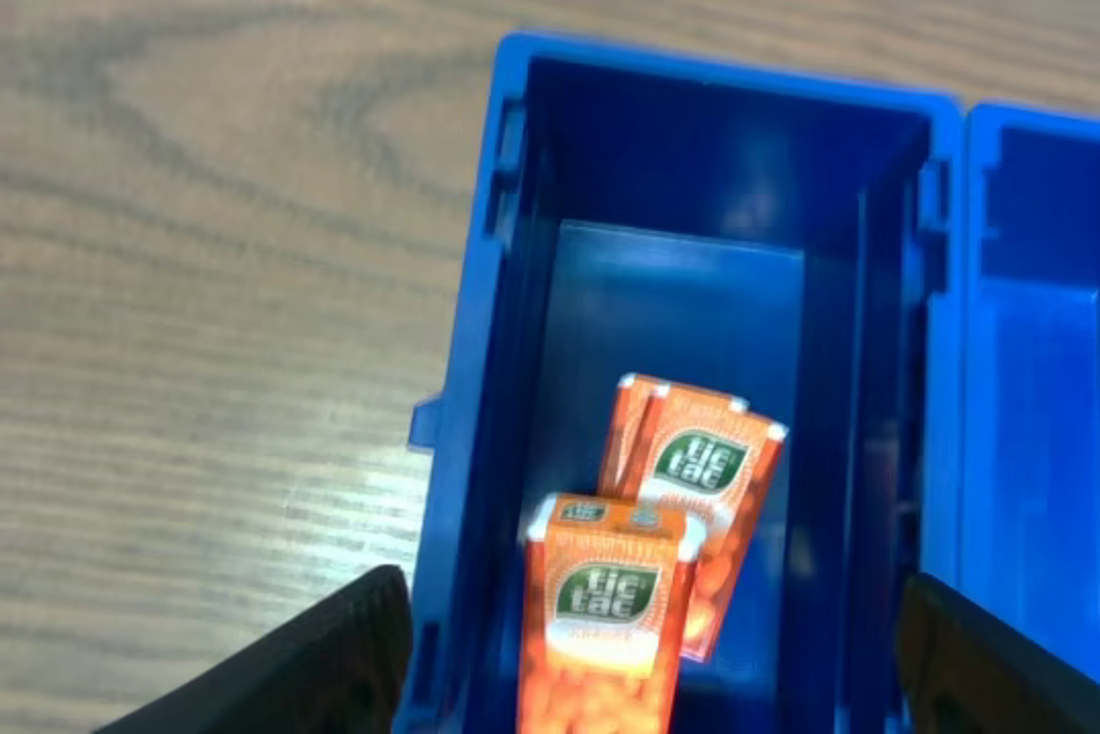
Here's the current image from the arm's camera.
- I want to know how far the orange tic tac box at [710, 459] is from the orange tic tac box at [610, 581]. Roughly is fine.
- Best guess: 4 centimeters.
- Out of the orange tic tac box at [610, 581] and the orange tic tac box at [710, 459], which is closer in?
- the orange tic tac box at [610, 581]
